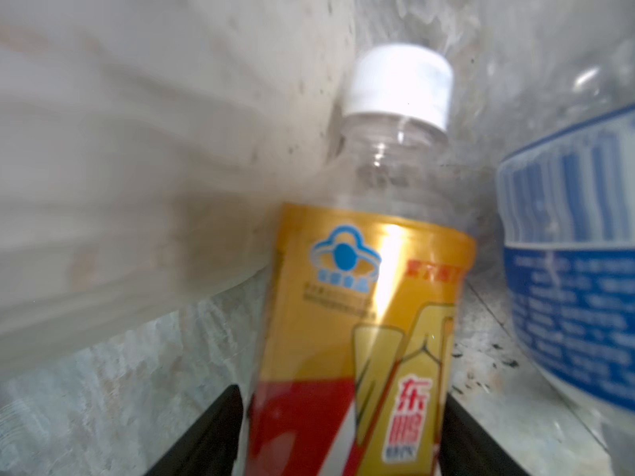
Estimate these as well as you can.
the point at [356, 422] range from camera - 5.9 centimeters
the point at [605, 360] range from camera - 4.0 centimeters
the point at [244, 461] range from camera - 7.3 centimeters
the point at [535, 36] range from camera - 8.3 centimeters
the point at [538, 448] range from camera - 8.8 centimeters
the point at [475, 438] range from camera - 6.6 centimeters
